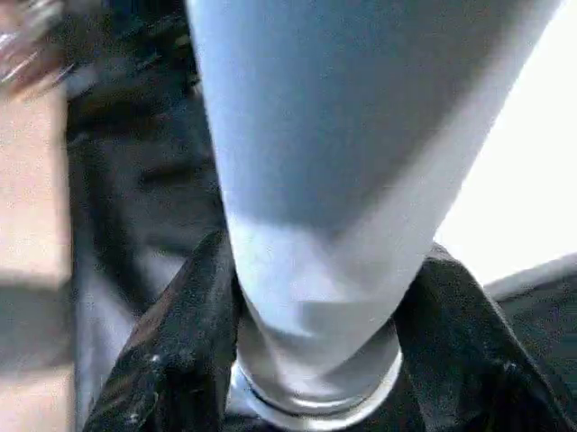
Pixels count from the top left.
Prompt: So how far away from us is the spot at pixel (328,410) in this picture (centimeters)?
Response: 10.1 centimetres

